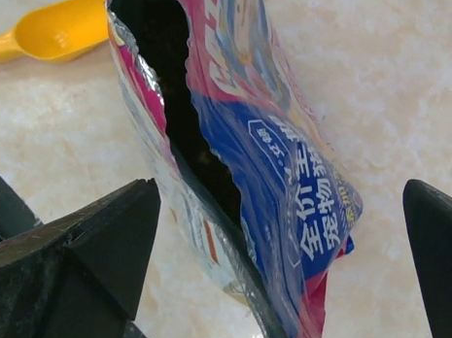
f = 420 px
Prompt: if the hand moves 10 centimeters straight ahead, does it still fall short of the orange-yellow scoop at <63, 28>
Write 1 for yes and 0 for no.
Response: 1

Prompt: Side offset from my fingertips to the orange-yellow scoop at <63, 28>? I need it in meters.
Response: 0.243 meters left

